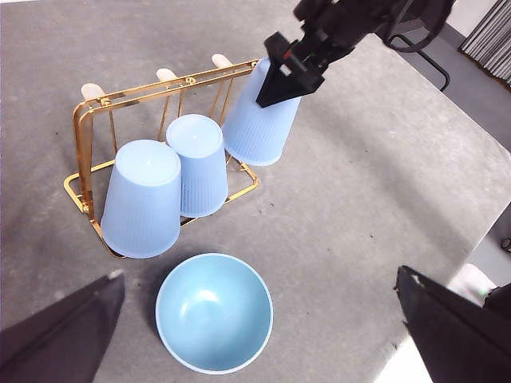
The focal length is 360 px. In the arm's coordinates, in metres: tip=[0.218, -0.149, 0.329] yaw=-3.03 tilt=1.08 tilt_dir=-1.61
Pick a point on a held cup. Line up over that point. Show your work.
Held cup: at (259, 123)
Spot straight below the gripper: below the image
Offset right in the image ≈ 0.037 m
Offset up in the image ≈ 0.267 m
Image right, in the arm's axes = (cos(yaw), sin(yaw)) = (cos(-3.03), sin(-3.03)) = (-0.994, -0.111)
Image up, in the arm's axes = (-sin(yaw), cos(yaw)) = (0.111, -0.994)
Move = offset right · image right + offset up · image up = 0.037 · (-0.994, -0.111) + 0.267 · (0.111, -0.994) = (-0.007, -0.270) m
Goal = tip + move = (0.218, -0.149) + (-0.007, -0.270) = (0.211, -0.419) m
Length of the move = √((-0.007)² + (-0.270)²) = 0.270 m
Lined up already (within 0.02 m)? 0.270 ≥ 0.02, so no
